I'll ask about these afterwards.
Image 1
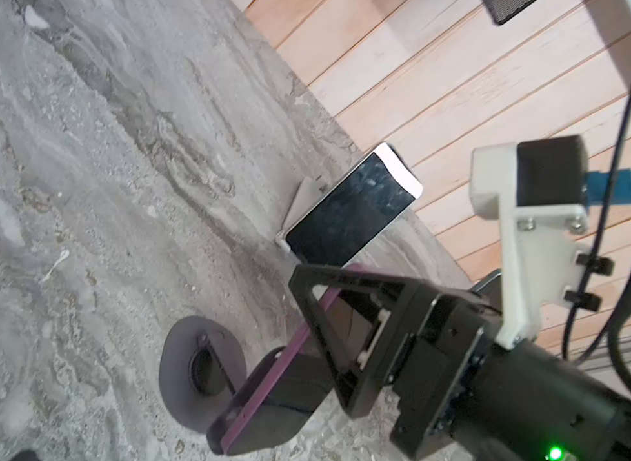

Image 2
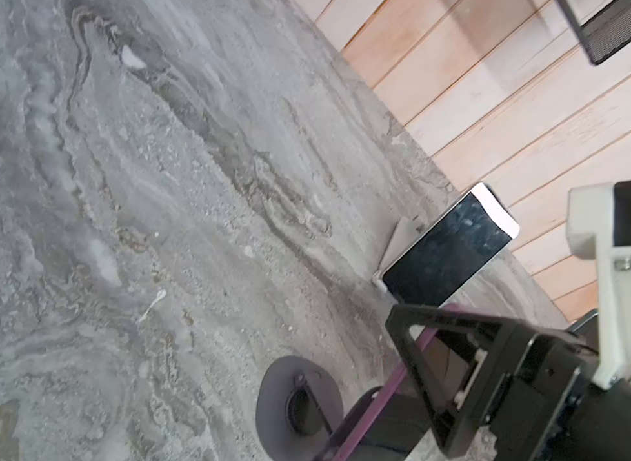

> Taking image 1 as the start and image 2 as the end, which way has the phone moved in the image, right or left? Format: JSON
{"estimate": "right"}
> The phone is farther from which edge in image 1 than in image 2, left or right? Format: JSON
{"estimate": "right"}
